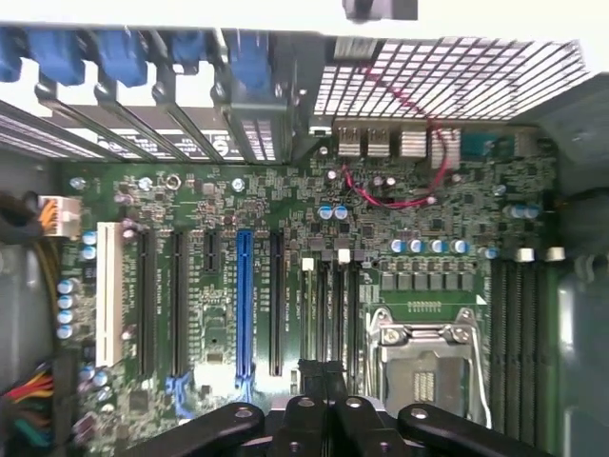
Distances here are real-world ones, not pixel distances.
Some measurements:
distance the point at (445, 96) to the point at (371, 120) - 4.5 cm
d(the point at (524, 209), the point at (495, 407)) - 13.2 cm
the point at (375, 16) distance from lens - 9.3 cm
